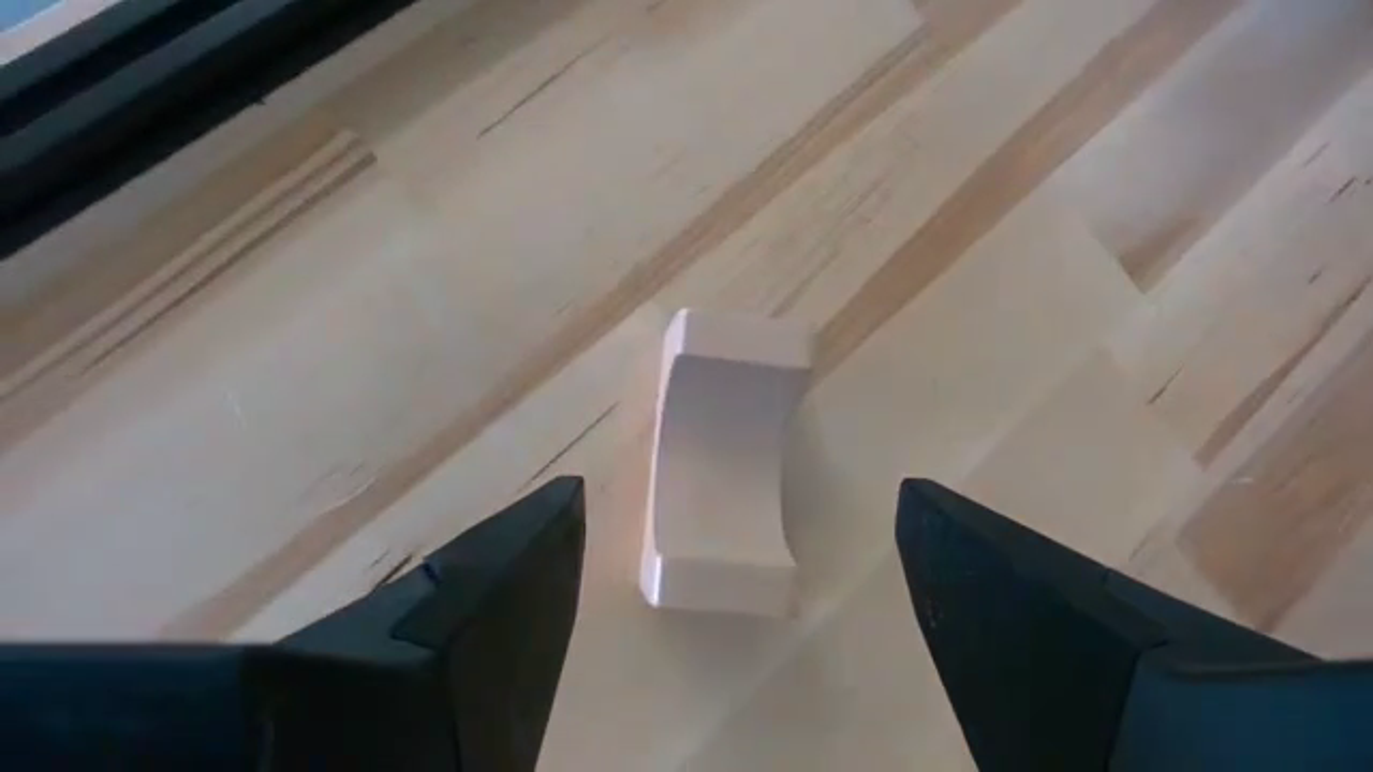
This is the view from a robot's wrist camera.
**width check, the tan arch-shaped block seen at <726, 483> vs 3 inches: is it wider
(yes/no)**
no

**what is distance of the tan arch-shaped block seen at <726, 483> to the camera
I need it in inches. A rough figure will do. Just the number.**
7

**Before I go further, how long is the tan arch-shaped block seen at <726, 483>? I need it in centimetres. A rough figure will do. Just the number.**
6

